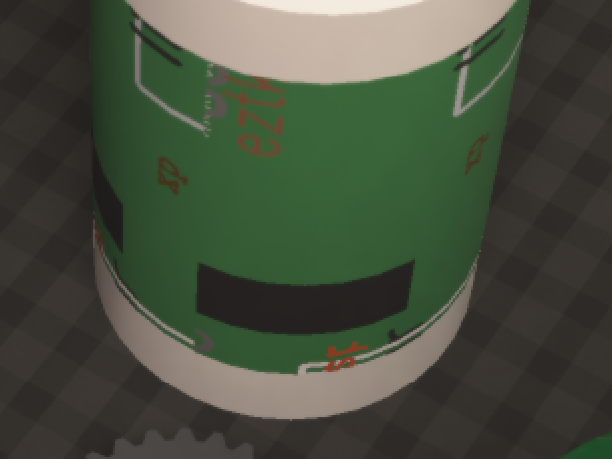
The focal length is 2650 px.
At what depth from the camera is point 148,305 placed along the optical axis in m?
0.450

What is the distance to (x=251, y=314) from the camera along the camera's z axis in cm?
43.7

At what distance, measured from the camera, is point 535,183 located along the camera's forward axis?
0.495 m

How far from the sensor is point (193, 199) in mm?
417

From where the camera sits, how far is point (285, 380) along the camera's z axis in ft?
1.483

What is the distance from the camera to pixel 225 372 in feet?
1.485

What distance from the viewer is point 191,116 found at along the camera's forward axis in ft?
1.314
